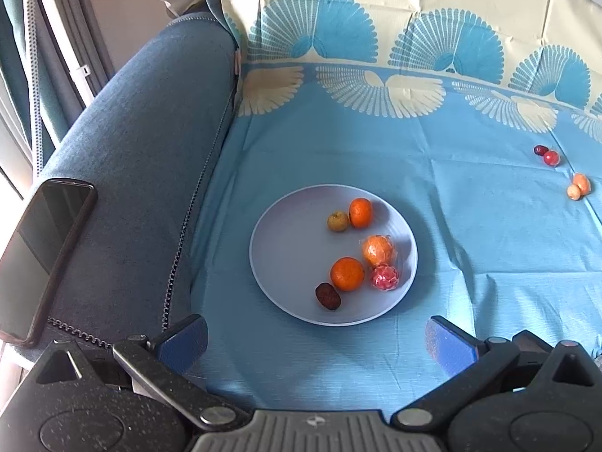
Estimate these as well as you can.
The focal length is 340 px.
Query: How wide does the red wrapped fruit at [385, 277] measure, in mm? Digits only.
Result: 33
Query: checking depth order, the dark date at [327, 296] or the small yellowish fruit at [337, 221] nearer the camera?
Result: dark date
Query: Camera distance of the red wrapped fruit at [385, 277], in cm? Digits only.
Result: 35.8
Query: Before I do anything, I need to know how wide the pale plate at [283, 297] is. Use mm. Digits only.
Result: 196
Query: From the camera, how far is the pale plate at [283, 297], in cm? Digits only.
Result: 35.6
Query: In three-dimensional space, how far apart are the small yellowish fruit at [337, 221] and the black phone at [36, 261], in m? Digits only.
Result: 0.333
